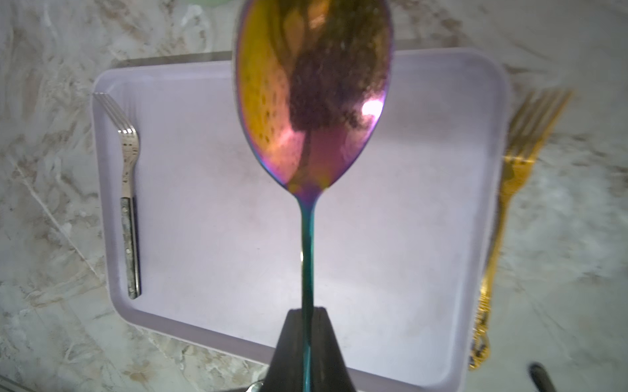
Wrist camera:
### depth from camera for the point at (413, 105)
Roughly 17 cm from the viewpoint.

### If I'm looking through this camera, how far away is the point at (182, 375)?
Looks like 27 cm.

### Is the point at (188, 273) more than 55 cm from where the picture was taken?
no

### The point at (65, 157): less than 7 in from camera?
no

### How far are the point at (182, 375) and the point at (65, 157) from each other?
Around 29 cm, point to point.

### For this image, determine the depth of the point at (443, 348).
20 cm, roughly.

